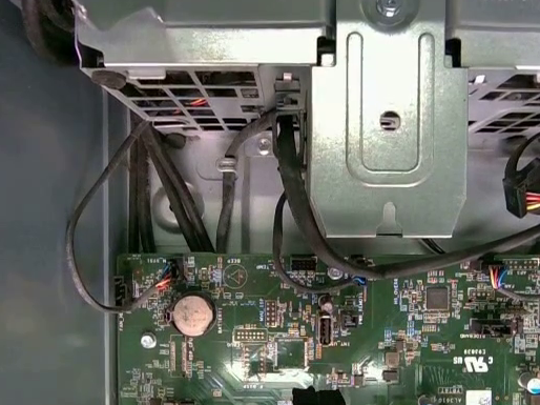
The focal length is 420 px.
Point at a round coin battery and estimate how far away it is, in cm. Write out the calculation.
Pixel: (193, 312)
Edge pixels: (178, 330), (209, 299)
Size in pixels = sqrt((209 - 178)^2 + (330 - 299)^2) = 44 px
Real size ≈ 2.2 cm
Distance from the camera = focal length * real size / size in pixels = 420 * 2.2 / 44 = 21.0 cm
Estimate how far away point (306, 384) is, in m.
0.211
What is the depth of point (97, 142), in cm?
19.3
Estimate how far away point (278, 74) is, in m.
0.135
